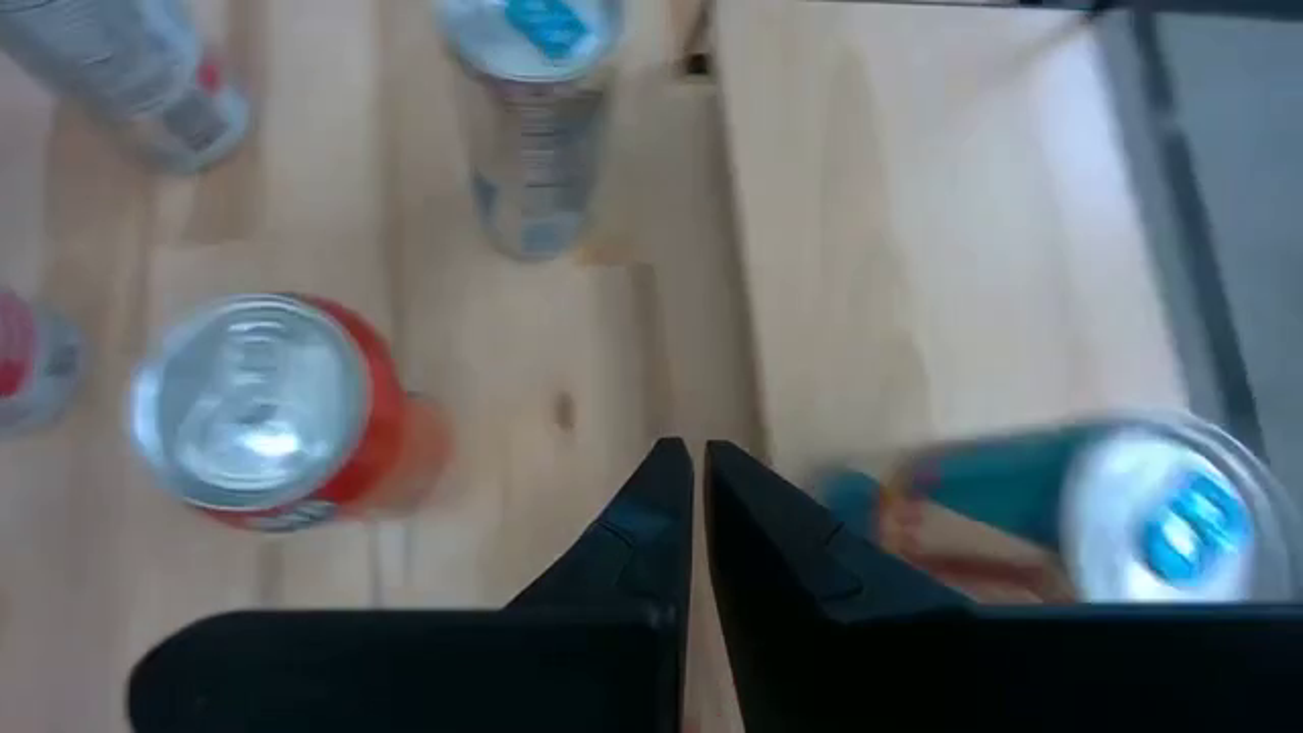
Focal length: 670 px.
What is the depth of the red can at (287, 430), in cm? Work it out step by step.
Actual size ≈ 6.3 cm
Edges: (205, 307), (343, 514)
Apparent size = √((343 - 205)² + (514 - 307)²) = 249 px
Distance from the camera = focal length · actual size / apparent size = 670 · 6.3 / 249 = 17.0 cm
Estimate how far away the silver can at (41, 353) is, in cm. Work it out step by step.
Actual size ≈ 4.5 cm
Edges: (41, 308), (41, 424)
Apparent size = 424 - 308 = 116 px
Distance from the camera = focal length · actual size / apparent size = 670 · 4.5 / 116 = 26.0 cm
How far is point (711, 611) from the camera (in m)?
0.287
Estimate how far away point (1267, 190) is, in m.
1.505
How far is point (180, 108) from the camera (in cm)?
25.9
